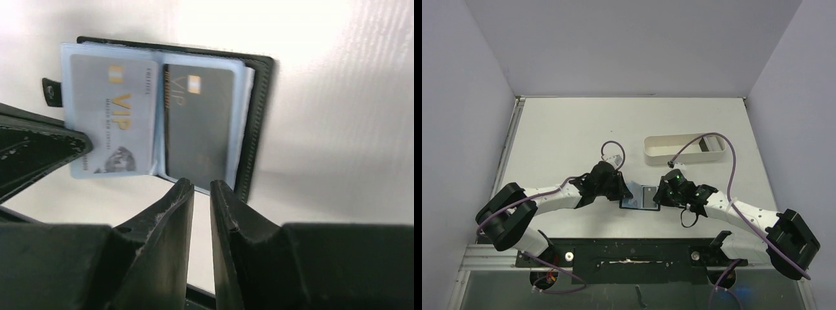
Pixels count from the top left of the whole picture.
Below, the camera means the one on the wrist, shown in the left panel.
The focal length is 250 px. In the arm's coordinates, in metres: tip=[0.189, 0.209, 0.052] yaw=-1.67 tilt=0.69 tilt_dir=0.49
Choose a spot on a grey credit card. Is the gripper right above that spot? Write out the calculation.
Grey credit card: pixel (112, 122)
Going straight down, the gripper lands at: (223, 170)
Error right in the picture ≈ -0.073 m
Error up in the picture ≈ 0.033 m
Picture right, in the arm's axes = (cos(yaw), sin(yaw)) = (cos(-1.67), sin(-1.67)) = (-0.099, -0.995)
Picture up, in the arm's axes = (-sin(yaw), cos(yaw)) = (0.995, -0.099)
Move = error right * picture right + error up * picture up = -0.073 * (-0.099, -0.995) + 0.033 * (0.995, -0.099) = (0.040, 0.069) m
Target = tip + move = (0.189, 0.209) + (0.040, 0.069) = (0.229, 0.278) m
Distance to move = sqrt(0.040^2 + 0.069^2) = 0.080 m
Lined up (within 0.02 m)? 0.080 >= 0.02, so no
